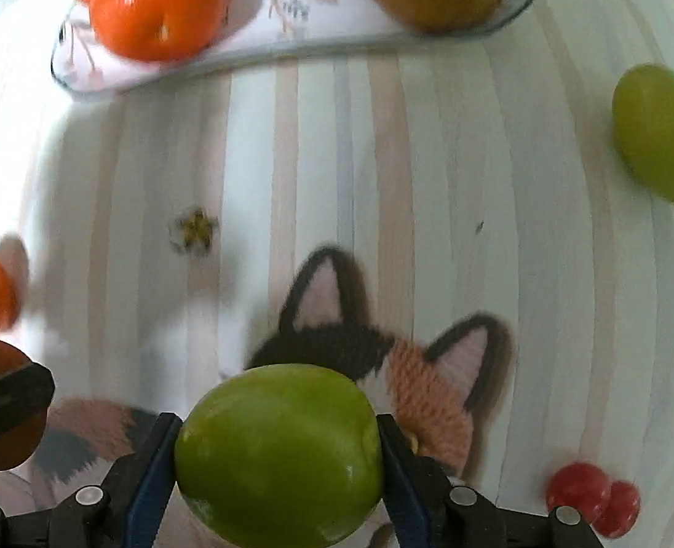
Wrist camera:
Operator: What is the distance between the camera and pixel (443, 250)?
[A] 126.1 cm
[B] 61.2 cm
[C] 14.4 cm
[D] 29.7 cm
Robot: [C] 14.4 cm
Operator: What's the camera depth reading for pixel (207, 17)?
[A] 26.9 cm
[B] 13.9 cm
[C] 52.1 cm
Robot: [B] 13.9 cm
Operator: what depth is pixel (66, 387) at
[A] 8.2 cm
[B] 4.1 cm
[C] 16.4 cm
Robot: [C] 16.4 cm
